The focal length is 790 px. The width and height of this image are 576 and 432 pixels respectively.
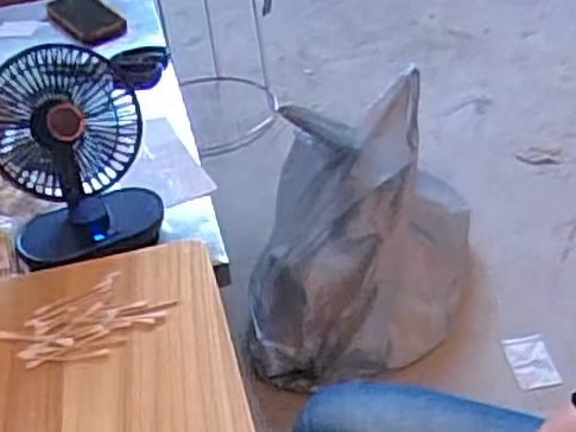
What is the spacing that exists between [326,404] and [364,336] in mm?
625

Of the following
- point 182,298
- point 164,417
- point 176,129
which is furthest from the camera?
point 176,129

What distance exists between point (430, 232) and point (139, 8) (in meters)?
0.606

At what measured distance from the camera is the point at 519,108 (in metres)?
1.818

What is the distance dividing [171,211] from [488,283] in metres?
0.681

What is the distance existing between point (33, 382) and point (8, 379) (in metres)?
0.020

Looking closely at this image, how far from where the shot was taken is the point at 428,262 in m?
1.306

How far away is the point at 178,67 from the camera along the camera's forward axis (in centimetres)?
211.7

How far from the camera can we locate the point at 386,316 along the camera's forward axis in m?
1.241

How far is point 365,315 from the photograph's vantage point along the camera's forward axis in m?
1.219

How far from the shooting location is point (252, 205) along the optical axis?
1.591 meters

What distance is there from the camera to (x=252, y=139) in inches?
71.48

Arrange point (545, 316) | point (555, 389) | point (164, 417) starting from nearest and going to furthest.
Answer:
point (164, 417), point (555, 389), point (545, 316)

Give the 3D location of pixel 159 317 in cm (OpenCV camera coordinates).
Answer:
(-10.9, 8.6, 67.6)

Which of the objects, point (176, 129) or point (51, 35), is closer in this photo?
point (176, 129)

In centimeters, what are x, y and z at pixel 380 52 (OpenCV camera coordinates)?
(24.6, -43.3, 210.4)

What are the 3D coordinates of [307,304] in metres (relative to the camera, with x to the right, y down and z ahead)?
(0.030, 0.138, 1.241)

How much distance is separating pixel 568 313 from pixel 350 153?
45.4 centimetres

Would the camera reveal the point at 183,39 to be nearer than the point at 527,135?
No

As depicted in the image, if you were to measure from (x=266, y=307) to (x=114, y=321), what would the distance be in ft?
1.994

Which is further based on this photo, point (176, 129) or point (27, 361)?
point (176, 129)

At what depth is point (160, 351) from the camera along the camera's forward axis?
65.1cm

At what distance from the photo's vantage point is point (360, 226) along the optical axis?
1.220m
